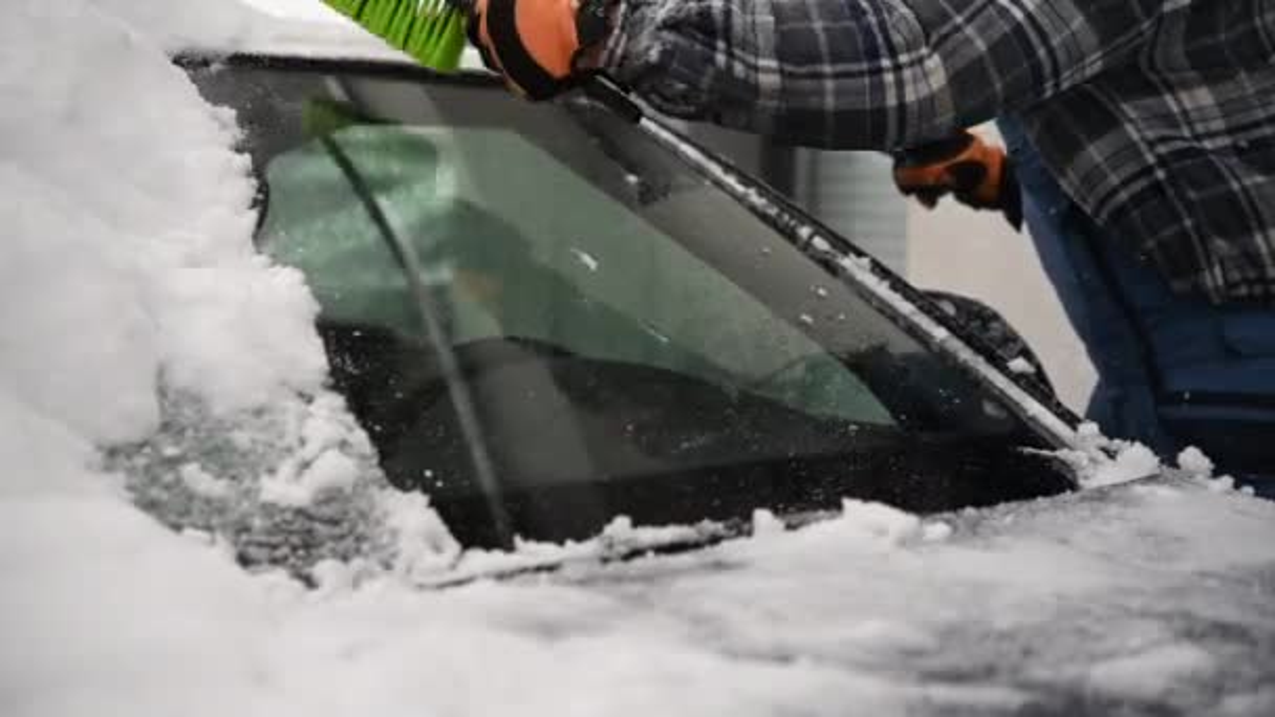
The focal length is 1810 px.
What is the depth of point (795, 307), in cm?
166.4
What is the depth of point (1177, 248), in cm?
175.4
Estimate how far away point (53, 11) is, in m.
1.539
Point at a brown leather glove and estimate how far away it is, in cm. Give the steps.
Location: (961, 175)
Edges: (894, 158), (1018, 189)
Size in pixels = sqrt((1018 - 894)^2 + (189 - 158)^2) = 128 px
Real size: about 17.0 cm
Depth = focal length * real size / size in pixels = 1810 * 17.0 / 128 = 240.4 cm
